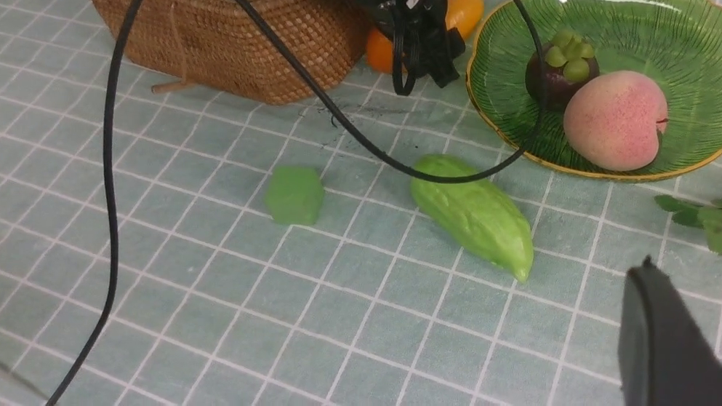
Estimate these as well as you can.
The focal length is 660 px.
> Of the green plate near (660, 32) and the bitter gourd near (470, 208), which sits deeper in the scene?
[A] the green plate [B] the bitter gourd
A
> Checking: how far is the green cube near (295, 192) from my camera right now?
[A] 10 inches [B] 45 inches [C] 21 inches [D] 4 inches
C
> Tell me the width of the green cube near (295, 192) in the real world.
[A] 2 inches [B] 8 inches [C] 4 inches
A
